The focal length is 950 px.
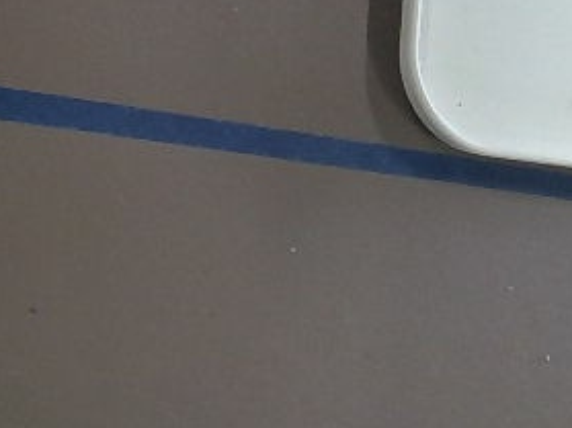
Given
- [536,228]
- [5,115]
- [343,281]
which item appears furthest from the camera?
[536,228]

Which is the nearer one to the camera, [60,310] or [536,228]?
[60,310]

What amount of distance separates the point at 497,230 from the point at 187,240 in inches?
4.72

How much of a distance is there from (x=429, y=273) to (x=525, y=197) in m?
0.050

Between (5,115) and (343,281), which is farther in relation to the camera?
(343,281)

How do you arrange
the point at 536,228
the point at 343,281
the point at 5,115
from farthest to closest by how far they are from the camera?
1. the point at 536,228
2. the point at 343,281
3. the point at 5,115

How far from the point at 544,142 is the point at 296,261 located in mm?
108

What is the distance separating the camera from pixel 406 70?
0.329 meters

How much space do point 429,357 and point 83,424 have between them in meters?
0.125

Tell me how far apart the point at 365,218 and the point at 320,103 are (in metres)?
0.042

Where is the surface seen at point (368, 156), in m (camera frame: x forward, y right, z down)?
(0.331, 0.028, -0.020)

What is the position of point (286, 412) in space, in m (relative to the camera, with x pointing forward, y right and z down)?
(0.317, 0.000, 0.065)

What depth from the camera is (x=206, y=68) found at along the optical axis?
0.993 feet

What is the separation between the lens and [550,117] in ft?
1.197

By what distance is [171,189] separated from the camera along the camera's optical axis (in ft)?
0.977

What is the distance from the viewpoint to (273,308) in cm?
31.5

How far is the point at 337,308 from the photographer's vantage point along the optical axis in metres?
0.326

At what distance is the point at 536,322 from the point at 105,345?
0.164m

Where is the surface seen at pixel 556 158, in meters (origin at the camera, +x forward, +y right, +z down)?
(0.357, 0.096, -0.020)

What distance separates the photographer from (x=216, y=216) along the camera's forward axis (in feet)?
1.000

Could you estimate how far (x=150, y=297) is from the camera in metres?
0.295

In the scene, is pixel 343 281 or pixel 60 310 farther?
pixel 343 281

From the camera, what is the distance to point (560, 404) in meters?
0.370
